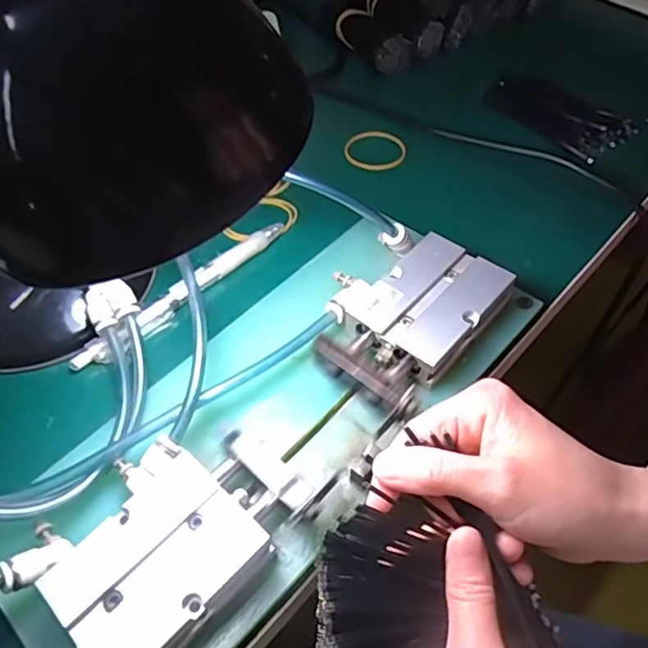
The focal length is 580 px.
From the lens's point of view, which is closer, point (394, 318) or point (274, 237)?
point (394, 318)

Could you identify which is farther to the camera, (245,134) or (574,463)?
(574,463)

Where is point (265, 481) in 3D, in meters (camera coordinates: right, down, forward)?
(-0.026, 0.069, 0.254)

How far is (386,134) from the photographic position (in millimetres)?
431

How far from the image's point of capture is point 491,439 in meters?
0.245

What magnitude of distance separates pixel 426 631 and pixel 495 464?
72mm

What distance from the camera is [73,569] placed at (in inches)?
8.88

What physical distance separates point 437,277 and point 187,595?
7.48 inches

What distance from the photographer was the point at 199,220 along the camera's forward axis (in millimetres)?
170

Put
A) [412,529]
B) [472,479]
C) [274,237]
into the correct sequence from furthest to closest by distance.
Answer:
1. [274,237]
2. [412,529]
3. [472,479]

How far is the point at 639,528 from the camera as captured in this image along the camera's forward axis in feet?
0.762

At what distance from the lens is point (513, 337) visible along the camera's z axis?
305 millimetres

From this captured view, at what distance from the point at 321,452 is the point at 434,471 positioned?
6.0 centimetres

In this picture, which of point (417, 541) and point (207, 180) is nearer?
point (207, 180)

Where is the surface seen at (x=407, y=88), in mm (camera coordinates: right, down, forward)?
(66, -186, 459)

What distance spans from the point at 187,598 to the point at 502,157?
1.100 feet

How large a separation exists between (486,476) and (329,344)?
0.311ft

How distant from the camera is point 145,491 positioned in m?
0.244

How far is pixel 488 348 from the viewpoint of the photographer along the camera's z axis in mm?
302

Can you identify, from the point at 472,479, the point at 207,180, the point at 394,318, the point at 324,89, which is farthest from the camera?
the point at 324,89

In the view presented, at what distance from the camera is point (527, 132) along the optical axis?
425 millimetres

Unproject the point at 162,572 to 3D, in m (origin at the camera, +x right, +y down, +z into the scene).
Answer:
(-0.062, 0.095, 0.223)

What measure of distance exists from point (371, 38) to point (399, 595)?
0.433 m
